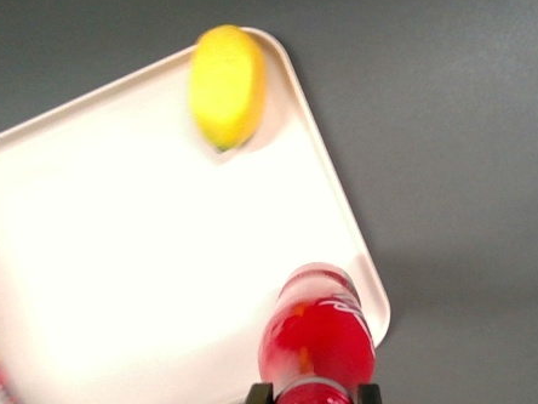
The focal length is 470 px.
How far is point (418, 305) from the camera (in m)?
0.345
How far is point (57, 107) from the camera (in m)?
0.341
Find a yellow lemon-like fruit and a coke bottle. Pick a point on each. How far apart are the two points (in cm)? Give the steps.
Yellow lemon-like fruit: pixel (228, 85), depth ≈ 30.0 cm
Coke bottle: pixel (316, 346), depth ≈ 16.2 cm
Gap across the image ≈ 15.3 cm
Depth gap = 30.0 − 16.2 = 13.8 cm
Straight-line distance = √(gap across the image² + depth gap²) = √(15.3² + 13.8²) = 20.6 cm
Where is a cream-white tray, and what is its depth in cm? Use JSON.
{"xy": [115, 273], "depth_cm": 35.0}
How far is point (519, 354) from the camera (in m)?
0.349
